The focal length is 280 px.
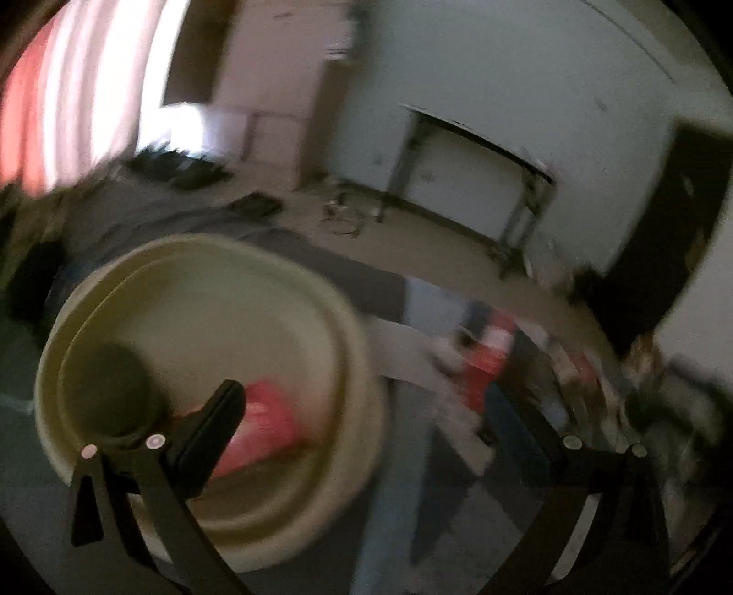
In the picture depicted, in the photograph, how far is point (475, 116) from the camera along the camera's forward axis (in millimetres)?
1453

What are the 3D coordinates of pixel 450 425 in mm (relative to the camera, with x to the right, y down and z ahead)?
(74, 102, 215)

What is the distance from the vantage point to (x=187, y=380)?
17.8 centimetres

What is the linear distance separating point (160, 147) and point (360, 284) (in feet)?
6.606

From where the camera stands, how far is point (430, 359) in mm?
270

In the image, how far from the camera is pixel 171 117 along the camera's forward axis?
1.370 m

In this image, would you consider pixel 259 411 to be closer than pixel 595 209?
Yes

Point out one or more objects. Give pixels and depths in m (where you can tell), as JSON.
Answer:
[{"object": "dark round sponge", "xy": [110, 385]}, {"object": "cream basin", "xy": [362, 366], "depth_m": 0.204}, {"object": "dark bed", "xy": [321, 270]}, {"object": "red box", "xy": [266, 426], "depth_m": 0.153}]

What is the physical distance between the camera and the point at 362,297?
314mm

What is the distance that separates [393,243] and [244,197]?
842mm

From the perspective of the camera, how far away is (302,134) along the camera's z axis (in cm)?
142.6

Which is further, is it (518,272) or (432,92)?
(518,272)

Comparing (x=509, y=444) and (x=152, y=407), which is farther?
(x=152, y=407)

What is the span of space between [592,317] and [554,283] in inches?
22.31

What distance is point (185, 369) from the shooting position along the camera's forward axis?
0.600 ft

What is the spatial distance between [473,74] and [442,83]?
8.82 inches

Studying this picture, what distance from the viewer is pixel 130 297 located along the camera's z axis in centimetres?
18.9

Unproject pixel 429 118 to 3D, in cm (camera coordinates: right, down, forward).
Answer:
(37.9, -104.8, 133.5)
